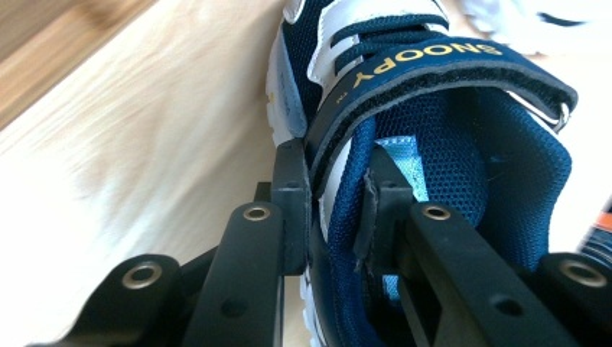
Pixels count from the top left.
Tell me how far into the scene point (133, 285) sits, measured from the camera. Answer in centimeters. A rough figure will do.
6
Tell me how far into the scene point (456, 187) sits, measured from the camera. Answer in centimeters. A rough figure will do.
11
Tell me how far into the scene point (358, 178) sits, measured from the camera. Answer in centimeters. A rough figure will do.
9
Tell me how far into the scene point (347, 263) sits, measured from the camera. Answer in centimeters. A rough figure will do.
9
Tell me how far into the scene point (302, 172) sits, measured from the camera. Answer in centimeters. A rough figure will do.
9
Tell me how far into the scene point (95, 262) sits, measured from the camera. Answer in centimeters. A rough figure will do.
17
